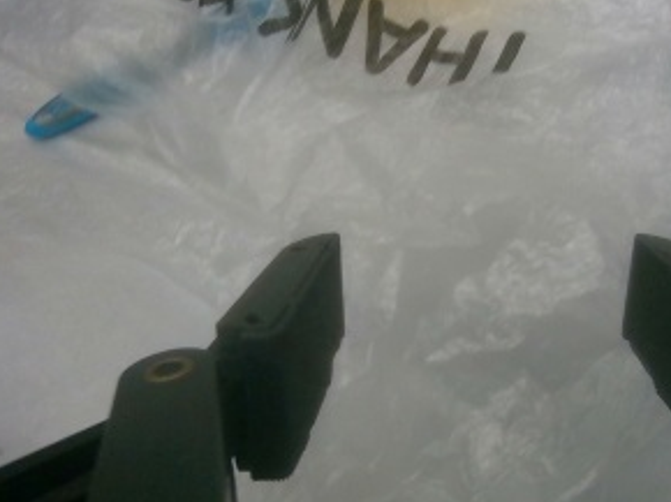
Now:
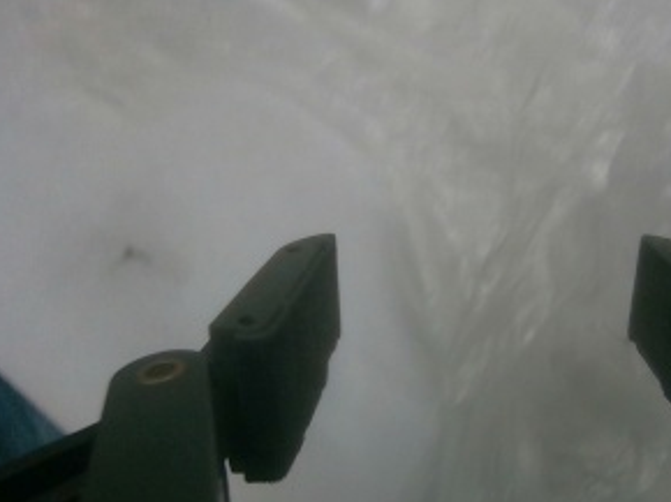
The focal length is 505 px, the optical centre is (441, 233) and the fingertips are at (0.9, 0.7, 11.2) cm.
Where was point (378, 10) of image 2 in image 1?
[240, 176]
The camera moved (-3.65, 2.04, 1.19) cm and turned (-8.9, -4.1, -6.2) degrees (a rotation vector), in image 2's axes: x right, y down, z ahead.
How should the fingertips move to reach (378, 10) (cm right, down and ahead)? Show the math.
In image 1: (240, 176)
Lens distortion: small
With the camera's turn undone = (240, 176) rotated by (8.9, 4.1, 6.2) degrees = (286, 77)
Shift in x = 286 − 378 = -92 px
Pixels from centre = 286 − 441 = -155 px
Depth = (focal length × move right − pixels from centre × move ahead) ÷ shift = (505 × (-3.65) − (-155) × 1.19) ÷ (-92) = (-1843.25 − (-184.45)) ÷ (-92) = -1658.8 ÷ (-92) = 18.0 cm
Right of the camera = (x − centre x) × depth ÷ focal length = (378 − 441) × 18.0 ÷ 505 = -2.2 cm
Down from the camera = (y − centre y) × depth ÷ focal length = (10 − 233) × 18.0 ÷ 505 = -7.9 cm
From the fingertips = (right, down, depth) − fingertips = (-2.2, -7.9, 18.0) − (0.9, 0.7, 11.2) = (-3.1, -8.6, 6.8) cm
If I closed now, would that point be between the fingertips? no
